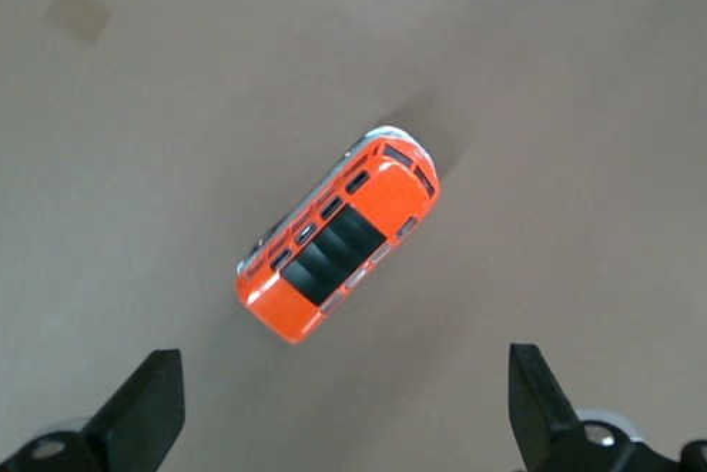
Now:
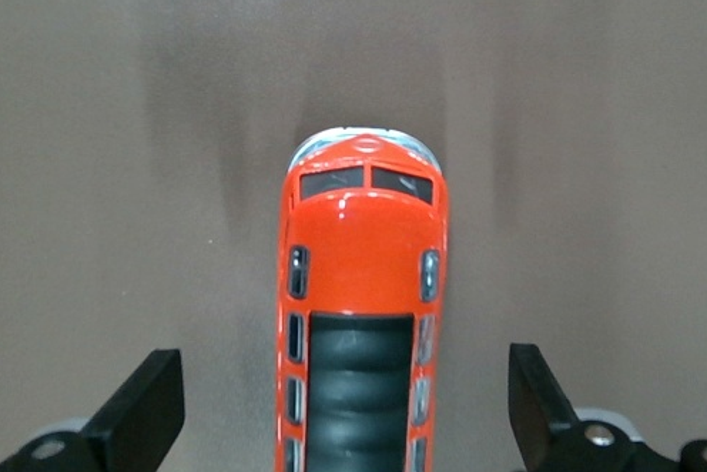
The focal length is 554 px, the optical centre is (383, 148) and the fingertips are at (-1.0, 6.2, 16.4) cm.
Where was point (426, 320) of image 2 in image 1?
[389, 244]
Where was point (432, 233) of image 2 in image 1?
[420, 210]
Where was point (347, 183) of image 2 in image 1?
[403, 162]
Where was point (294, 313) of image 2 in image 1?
[340, 197]
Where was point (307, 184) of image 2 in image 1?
[386, 149]
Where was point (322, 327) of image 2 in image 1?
[347, 212]
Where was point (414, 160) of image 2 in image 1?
[432, 175]
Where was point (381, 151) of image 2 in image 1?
[422, 160]
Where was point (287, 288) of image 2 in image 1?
[345, 184]
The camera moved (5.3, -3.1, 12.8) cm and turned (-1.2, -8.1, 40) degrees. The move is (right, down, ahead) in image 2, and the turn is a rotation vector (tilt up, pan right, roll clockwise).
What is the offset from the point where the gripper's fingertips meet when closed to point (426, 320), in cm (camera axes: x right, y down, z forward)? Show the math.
Same point in image 1: (389, 244)
Lens distortion: small
Without the rotation = (389, 244) rotated by (1.2, 8.1, -40) degrees = (519, 181)
Shift in y = 181 - 320 = -139 px
Pixels from centre = 181 - 148 = 33 px
Depth = (focal length * move down - pixels from centre * move ahead) / shift = (554 * (-3.1) - 33 * 12.8) / (-139) = (-1717.4 - 422.4) / (-139) = -2139.8 / (-139) = 15.4 cm
Right of the camera = (x - centre x) * depth / focal length = (426 - 383) * 15.4 / 554 = 1.2 cm
Down from the camera = (y - centre y) * depth / focal length = (320 - 148) * 15.4 / 554 = 4.8 cm
From the fingertips = (right, down, depth) - fingertips = (1.2, 4.8, 15.4) - (-1.0, 6.2, 16.4) = (2.2, -1.4, -1.0) cm
Would closing now pinch that exact spot? maybe
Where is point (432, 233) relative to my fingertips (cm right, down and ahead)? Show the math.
Same point in image 1: (420, 210)
Lens distortion: small
Without the rotation = (420, 210) rotated by (1.2, 8.1, -40) degrees = (522, 135)
Shift in y = 135 - 233 = -98 px
Pixels from centre = 135 - 148 = -13 px
Depth = (focal length * move down - pixels from centre * move ahead) / shift = (554 * (-3.1) - (-13) * 12.8) / (-98) = (-1717.4 - (-166.4)) / (-98) = -1551 / (-98) = 15.8 cm
Right of the camera = (x - centre x) * depth / focal length = (432 - 383) * 15.8 / 554 = 1.4 cm
Down from the camera = (y - centre y) * depth / focal length = (233 - 148) * 15.8 / 554 = 2.4 cm
From the fingertips = (right, down, depth) - fingertips = (1.4, 2.4, 15.8) - (-1.0, 6.2, 16.4) = (2.4, -3.8, -0.6) cm
Would closing now pinch that exact spot? no
